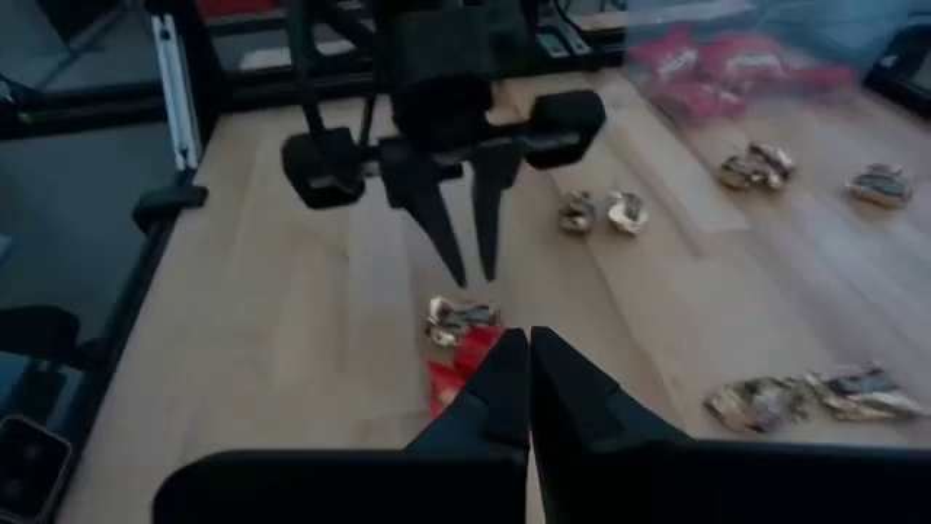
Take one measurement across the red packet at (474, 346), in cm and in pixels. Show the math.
Physical size ≈ 3.1 cm
Edge pixels: (458, 369), (487, 328)
Apparent size = √((487 - 458)² + (369 - 328)²) = 50 px
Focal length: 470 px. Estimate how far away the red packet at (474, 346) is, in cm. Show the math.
Distance from the camera = focal length · physical size / apparent size = 470 · 3.1 / 50 = 29.1 cm
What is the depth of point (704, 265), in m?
0.34
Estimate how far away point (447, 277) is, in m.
0.35
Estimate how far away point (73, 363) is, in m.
0.29
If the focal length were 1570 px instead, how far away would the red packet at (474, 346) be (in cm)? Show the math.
Distance from the camera = focal length · physical size / apparent size = 1570 · 3.1 / 50 = 97.3 cm
